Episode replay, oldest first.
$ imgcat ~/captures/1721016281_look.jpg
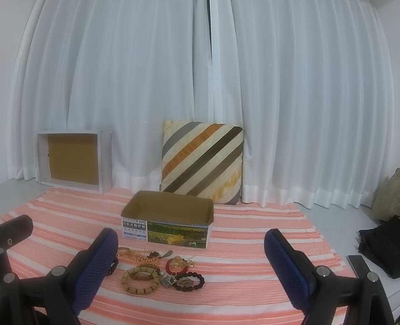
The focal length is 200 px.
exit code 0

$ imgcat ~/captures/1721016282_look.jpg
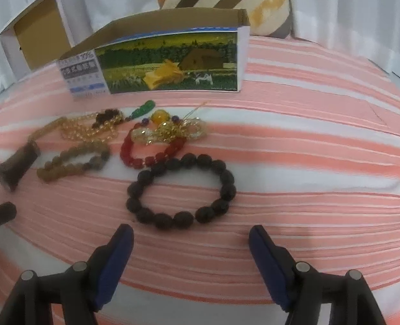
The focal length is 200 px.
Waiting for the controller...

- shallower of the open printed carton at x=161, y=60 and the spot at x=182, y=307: The spot at x=182, y=307.
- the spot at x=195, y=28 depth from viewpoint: 17.9 cm.
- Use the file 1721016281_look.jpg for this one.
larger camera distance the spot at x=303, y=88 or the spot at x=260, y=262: The spot at x=303, y=88.
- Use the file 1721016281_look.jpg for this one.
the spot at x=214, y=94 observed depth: 93.4 cm.
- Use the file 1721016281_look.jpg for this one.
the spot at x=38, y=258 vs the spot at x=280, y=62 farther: The spot at x=280, y=62.
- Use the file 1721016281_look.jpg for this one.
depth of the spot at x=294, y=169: 94.2 cm.
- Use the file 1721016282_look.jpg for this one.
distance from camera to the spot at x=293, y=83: 25.8 cm.
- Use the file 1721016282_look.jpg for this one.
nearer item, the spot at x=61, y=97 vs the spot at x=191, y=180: The spot at x=191, y=180.
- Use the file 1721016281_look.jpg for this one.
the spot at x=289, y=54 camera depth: 80.4 cm.
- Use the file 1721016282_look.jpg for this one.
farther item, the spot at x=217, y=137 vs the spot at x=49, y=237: The spot at x=217, y=137.
